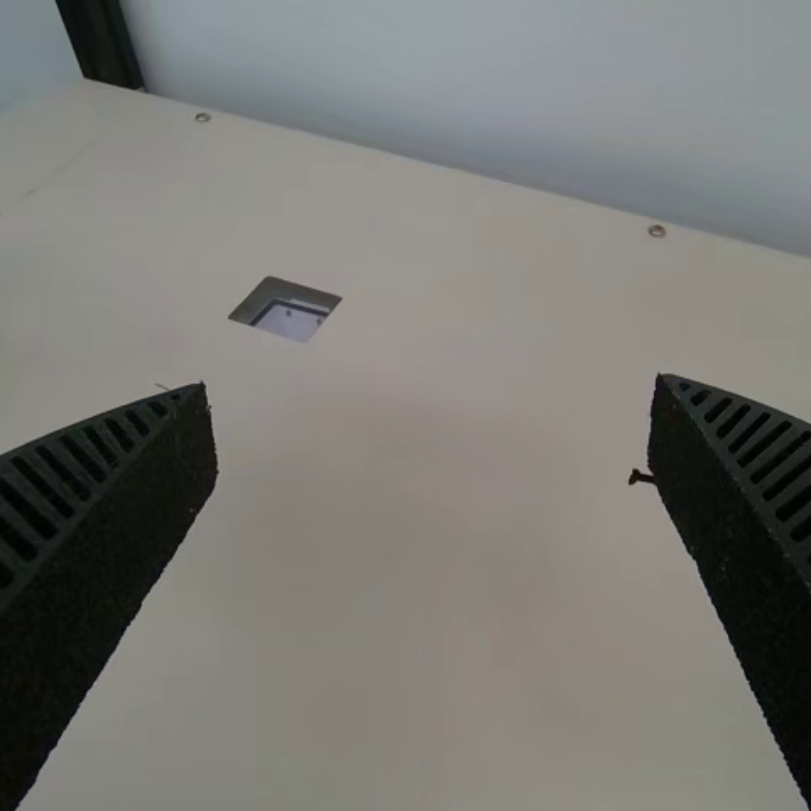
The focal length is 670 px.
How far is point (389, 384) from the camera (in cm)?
42.2
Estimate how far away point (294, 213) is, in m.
0.54
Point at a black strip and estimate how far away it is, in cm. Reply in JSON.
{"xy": [93, 24], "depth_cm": 64.2}
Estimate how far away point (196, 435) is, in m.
0.12
